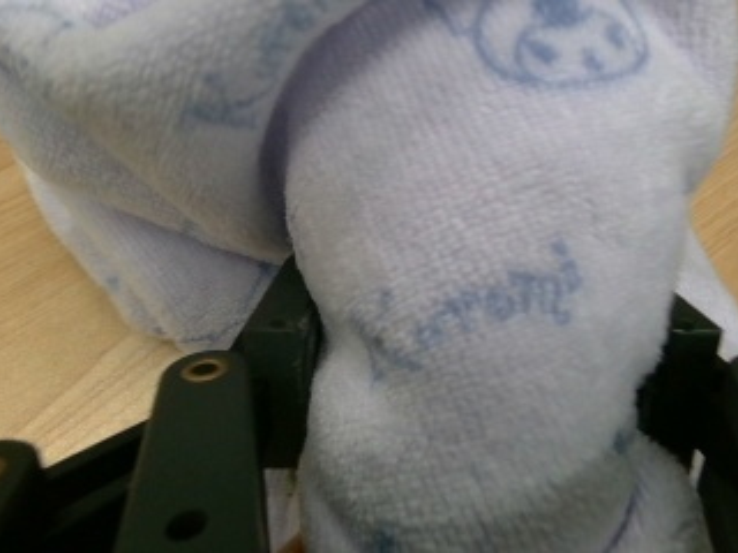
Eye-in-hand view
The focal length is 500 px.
Quick one: depth of the towel at (471,208) in millimetres? Don't guess: give n/a if it isn't shown.
Estimated at 59mm.
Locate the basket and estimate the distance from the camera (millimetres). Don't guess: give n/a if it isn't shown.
n/a
